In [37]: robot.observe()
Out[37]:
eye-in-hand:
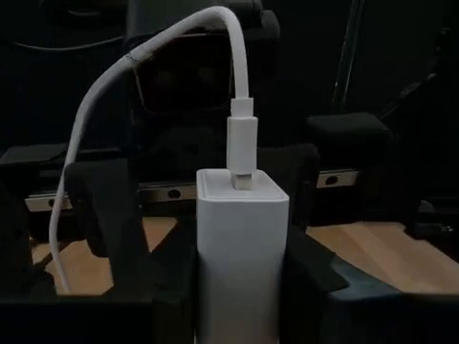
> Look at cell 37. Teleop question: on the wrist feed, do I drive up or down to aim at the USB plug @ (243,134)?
up
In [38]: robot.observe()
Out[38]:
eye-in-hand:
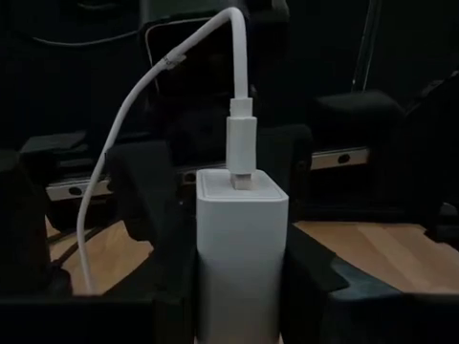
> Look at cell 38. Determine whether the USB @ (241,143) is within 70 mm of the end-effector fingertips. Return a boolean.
True
